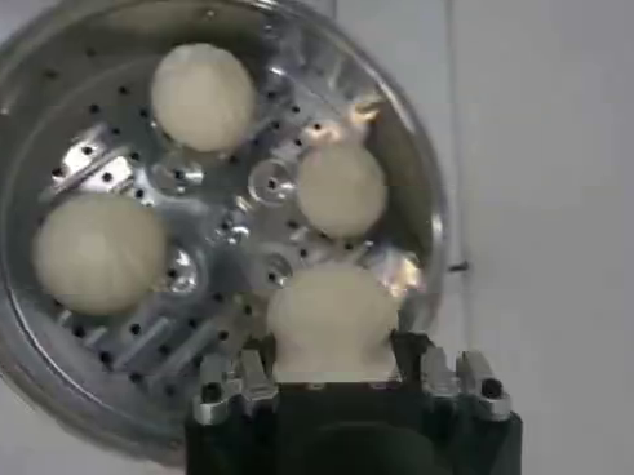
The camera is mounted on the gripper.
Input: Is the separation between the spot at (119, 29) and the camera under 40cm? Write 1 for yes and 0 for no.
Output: 1
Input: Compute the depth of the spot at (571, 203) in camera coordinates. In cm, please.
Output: 59.8cm
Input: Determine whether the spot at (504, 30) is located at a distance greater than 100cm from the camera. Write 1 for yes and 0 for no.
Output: 0
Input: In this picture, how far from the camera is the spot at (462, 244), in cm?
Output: 57.1cm
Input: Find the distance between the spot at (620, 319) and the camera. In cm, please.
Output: 58.5cm
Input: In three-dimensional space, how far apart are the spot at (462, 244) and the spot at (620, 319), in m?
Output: 0.253m
